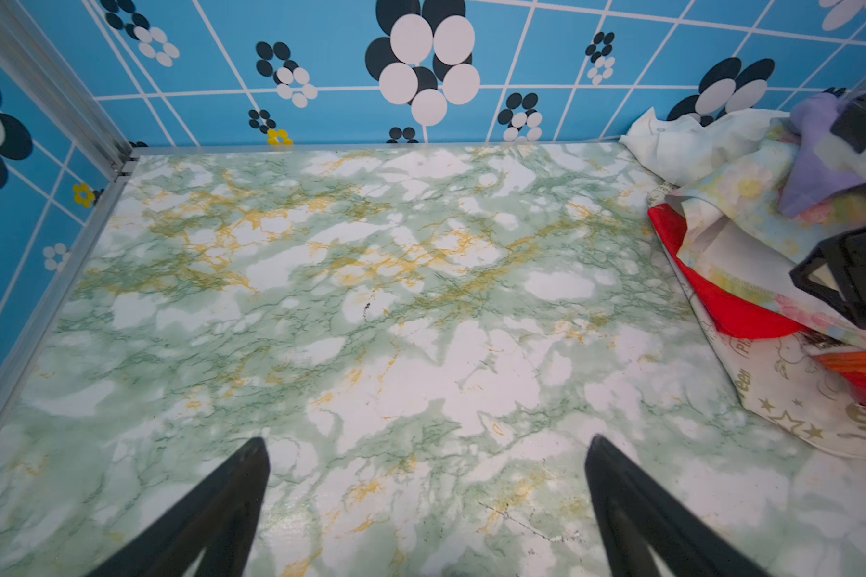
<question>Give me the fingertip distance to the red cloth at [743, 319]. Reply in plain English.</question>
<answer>The distance separating the red cloth at [743, 319] from the fingertips is 43.3 centimetres.</answer>
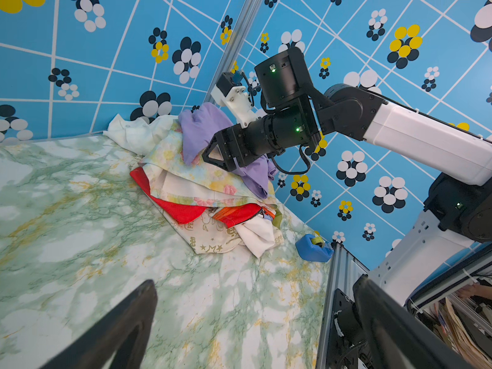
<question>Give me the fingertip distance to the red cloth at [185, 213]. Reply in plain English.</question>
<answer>The distance separating the red cloth at [185, 213] from the fingertips is 41.2 centimetres.</answer>
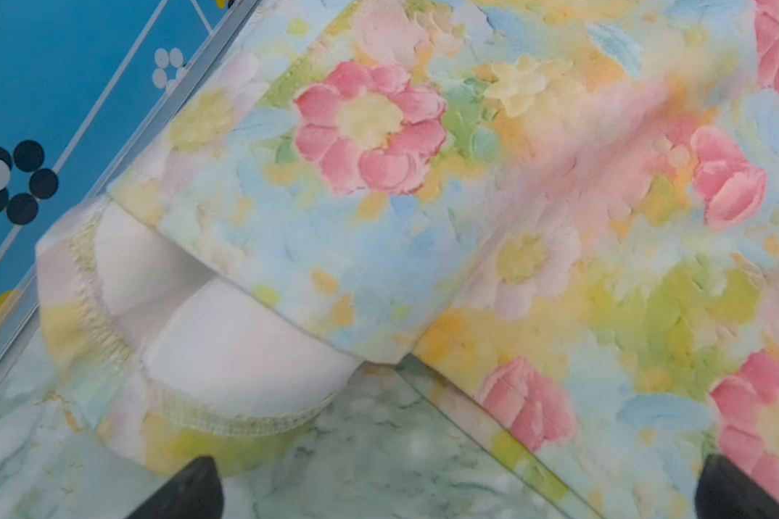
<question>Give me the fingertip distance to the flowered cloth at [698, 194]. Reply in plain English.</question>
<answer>The distance separating the flowered cloth at [698, 194] from the fingertips is 15.6 centimetres.</answer>
